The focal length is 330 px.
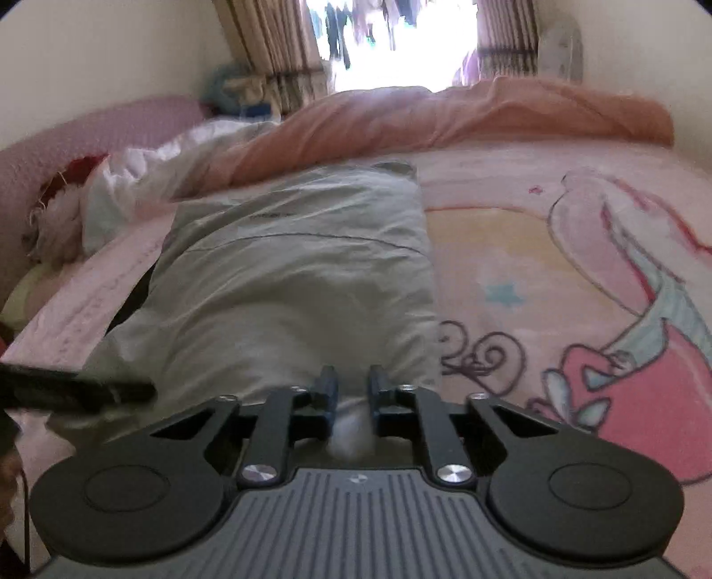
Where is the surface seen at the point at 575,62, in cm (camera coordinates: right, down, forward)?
(144.8, -162.0, 139.8)

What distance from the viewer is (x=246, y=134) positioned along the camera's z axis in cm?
81.2

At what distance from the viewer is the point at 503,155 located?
504mm

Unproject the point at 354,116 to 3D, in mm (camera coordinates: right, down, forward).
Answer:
(-12, -435, 680)

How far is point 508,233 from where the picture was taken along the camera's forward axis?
0.977 feet

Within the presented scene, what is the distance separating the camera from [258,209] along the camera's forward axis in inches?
10.81

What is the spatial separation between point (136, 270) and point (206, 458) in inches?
18.78

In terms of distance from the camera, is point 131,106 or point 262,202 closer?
point 262,202

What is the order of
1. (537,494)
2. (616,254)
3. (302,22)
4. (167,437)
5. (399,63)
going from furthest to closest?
1. (399,63)
2. (302,22)
3. (616,254)
4. (167,437)
5. (537,494)

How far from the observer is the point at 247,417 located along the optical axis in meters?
0.083

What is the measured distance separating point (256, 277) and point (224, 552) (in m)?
0.168

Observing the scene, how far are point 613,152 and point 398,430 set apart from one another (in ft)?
2.391

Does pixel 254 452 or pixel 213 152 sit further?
pixel 213 152

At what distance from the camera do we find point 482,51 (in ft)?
5.641

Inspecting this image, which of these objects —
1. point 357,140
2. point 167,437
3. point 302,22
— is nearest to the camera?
point 167,437

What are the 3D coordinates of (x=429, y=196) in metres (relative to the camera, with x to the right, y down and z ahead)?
(0.086, -0.133, 0.388)

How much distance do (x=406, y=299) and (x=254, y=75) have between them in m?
2.551

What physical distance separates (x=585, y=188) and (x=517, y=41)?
7.431 ft

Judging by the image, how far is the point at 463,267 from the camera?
26.9cm

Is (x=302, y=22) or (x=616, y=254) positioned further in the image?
(x=302, y=22)

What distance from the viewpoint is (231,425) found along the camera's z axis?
0.077 meters

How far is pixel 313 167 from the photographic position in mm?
722

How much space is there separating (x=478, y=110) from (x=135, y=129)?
156.3 centimetres
